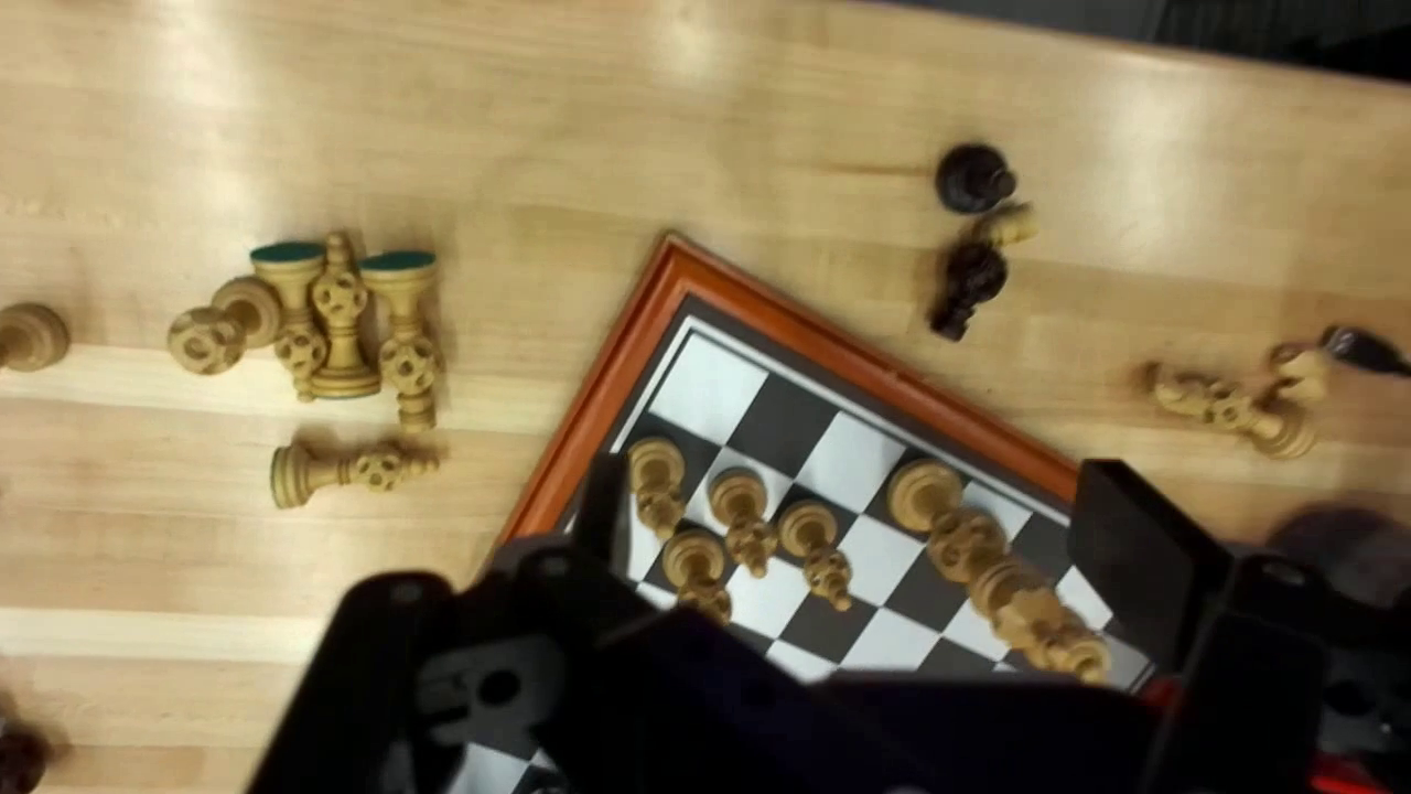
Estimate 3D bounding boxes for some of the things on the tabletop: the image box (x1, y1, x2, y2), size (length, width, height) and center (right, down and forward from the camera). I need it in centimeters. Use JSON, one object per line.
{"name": "dark wooden chess piece", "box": [935, 144, 1016, 214], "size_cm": [2.9, 2.8, 1.7], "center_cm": [12.0, -9.8, 36.4]}
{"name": "dark wooden chess piece", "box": [930, 244, 1008, 342], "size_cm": [4.4, 2.2, 2.2], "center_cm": [12.2, -4.9, 37.8]}

